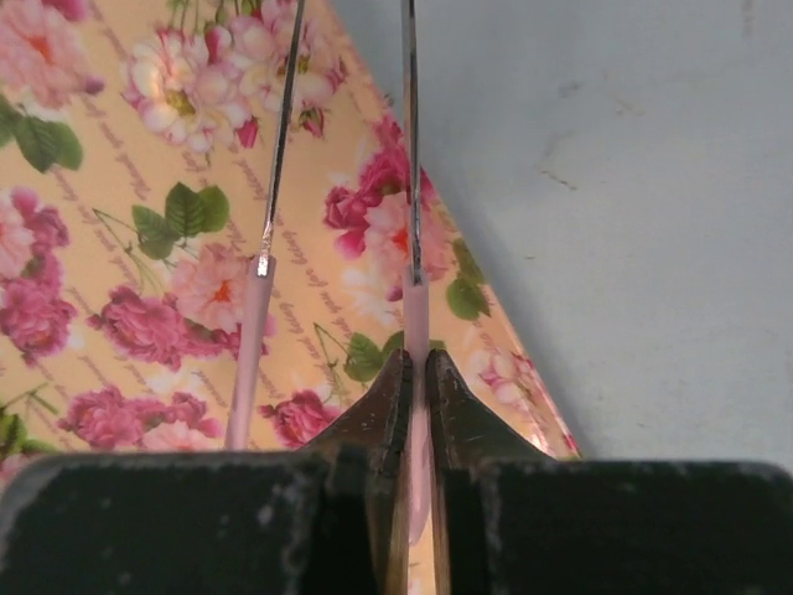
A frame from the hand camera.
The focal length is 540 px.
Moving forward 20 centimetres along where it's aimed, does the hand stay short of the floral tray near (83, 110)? no
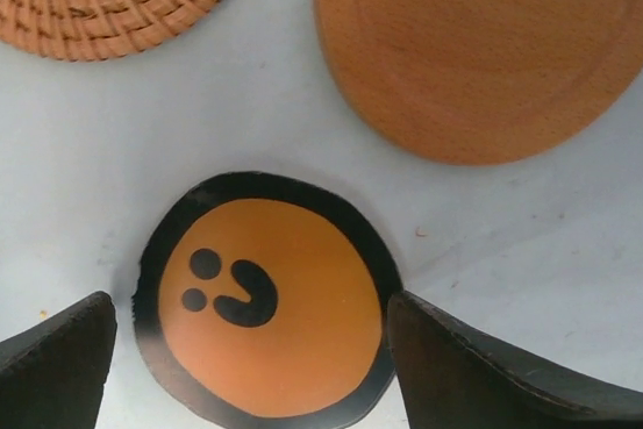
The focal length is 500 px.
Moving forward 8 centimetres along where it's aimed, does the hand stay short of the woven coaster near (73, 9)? no
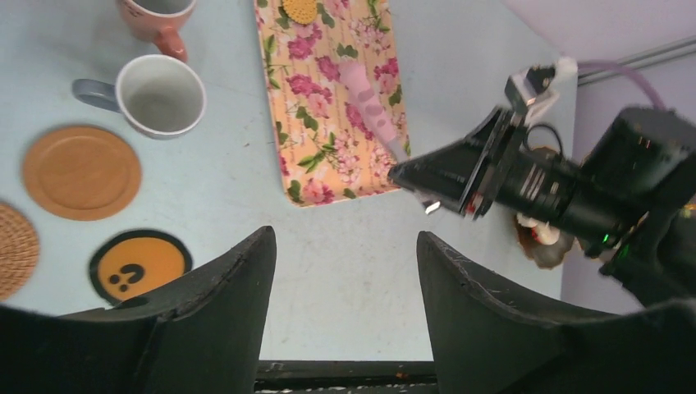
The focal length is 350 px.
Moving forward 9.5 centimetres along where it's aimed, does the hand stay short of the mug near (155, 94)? yes
